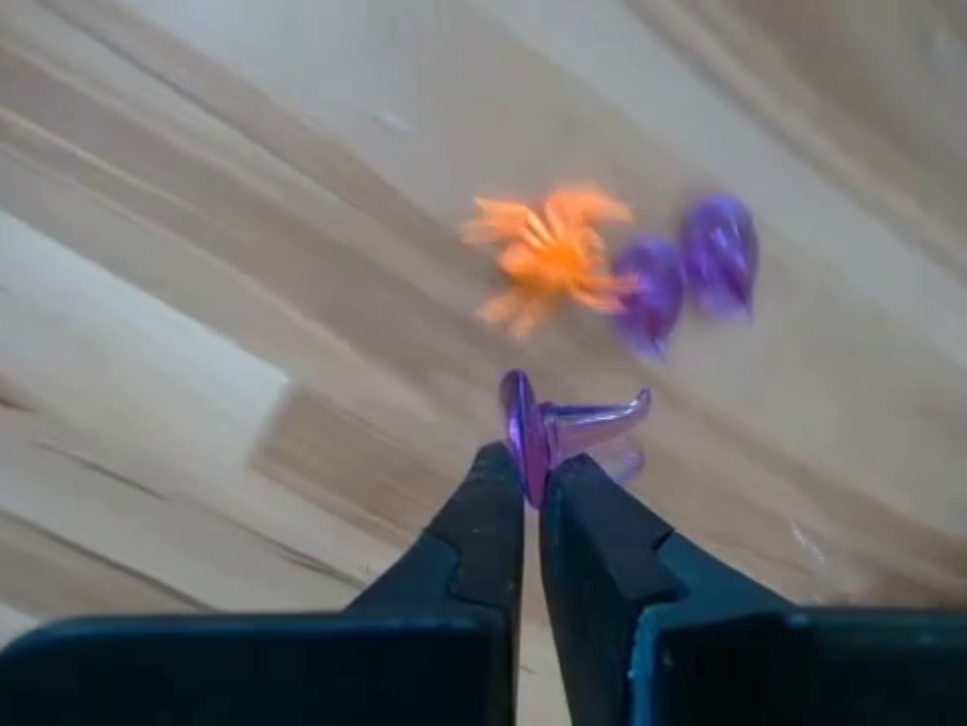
Operator: From the camera's view, to reach the orange spider, which way must the purple cone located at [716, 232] travel horizontally?
Robot: left
Operator: Looking at the gripper camera image, is the purple cone wider than 3.1cm? Write 1 for yes and 0 for no.
Robot: 0
